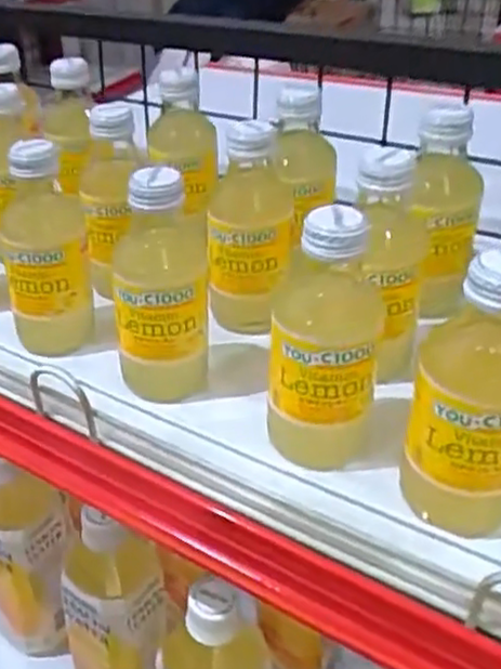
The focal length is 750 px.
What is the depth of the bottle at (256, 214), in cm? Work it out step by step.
Edge pixels: (251, 119), (251, 334)
Actual size ≈ 13.1 cm
Size in pixels = 334 - 119 = 215 px
Distance from the camera = focal length * actual size / size in pixels = 750 * 13.1 / 215 = 45.7 cm
